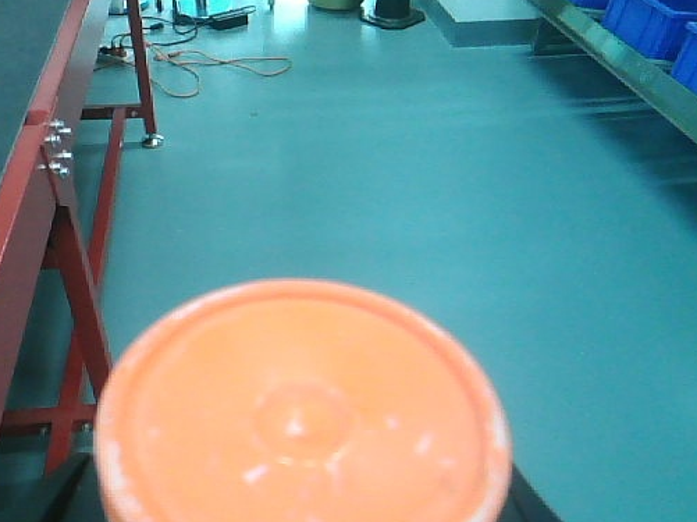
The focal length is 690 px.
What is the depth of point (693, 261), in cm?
202.8
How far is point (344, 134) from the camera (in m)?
2.374
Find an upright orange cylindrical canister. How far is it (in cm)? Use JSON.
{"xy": [299, 448], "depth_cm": 8.4}
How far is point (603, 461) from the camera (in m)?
1.458
